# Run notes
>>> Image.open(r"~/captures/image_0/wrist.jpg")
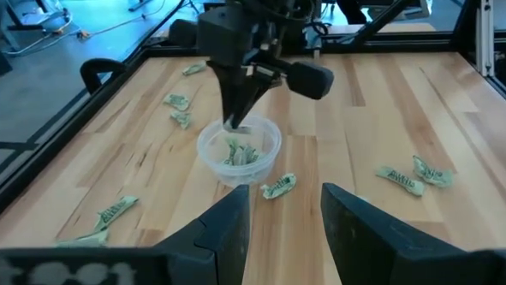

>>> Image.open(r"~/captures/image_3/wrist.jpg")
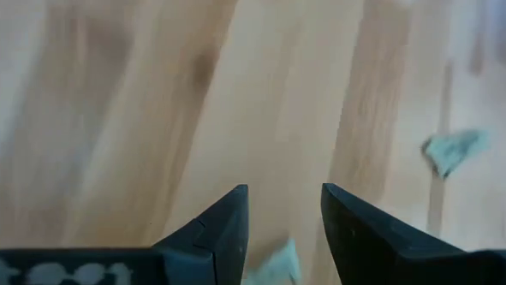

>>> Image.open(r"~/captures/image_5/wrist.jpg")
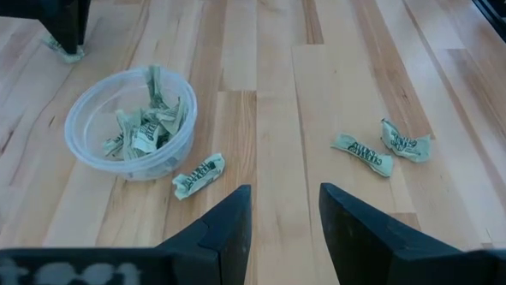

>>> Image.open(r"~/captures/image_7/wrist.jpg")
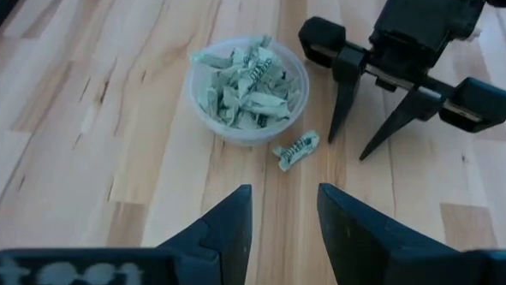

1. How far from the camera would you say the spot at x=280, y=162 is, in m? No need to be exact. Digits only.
0.25
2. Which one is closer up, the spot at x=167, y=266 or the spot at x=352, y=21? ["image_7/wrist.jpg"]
spot at x=167, y=266
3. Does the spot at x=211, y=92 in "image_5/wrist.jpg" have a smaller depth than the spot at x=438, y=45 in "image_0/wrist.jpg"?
Yes.
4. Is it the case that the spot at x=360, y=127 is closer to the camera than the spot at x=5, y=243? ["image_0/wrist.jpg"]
No.
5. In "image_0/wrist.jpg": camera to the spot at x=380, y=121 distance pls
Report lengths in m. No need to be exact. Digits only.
0.44
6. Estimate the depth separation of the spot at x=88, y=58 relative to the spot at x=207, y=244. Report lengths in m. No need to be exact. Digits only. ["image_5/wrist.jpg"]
0.30
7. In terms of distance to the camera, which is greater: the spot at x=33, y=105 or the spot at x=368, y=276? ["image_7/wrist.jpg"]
spot at x=33, y=105
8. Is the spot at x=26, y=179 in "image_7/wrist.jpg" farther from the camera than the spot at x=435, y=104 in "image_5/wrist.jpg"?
No.
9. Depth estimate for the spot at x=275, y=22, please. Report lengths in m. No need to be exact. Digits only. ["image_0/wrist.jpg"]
0.27
